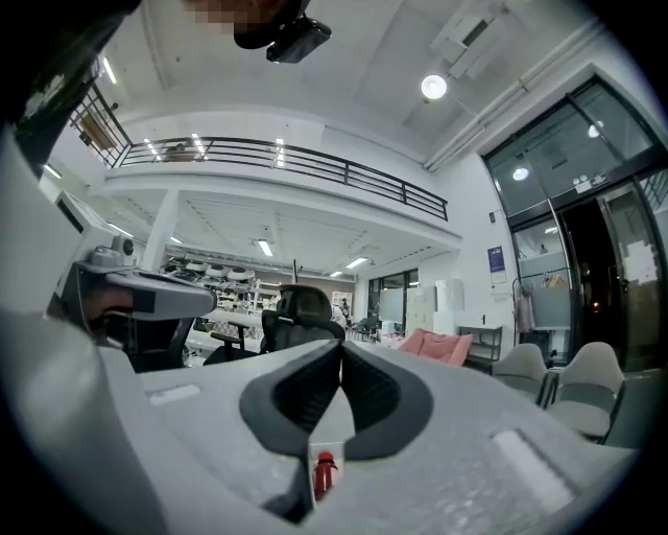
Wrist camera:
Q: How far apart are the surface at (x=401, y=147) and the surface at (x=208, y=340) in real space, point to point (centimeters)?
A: 611.1 centimeters
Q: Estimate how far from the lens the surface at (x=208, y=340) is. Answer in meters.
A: 2.017 meters
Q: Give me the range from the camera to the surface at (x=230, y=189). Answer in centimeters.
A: 201.6 centimeters
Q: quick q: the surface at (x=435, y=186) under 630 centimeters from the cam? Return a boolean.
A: true
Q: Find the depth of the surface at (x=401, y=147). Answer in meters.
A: 3.638 meters
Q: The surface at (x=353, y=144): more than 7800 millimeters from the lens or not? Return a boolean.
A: false
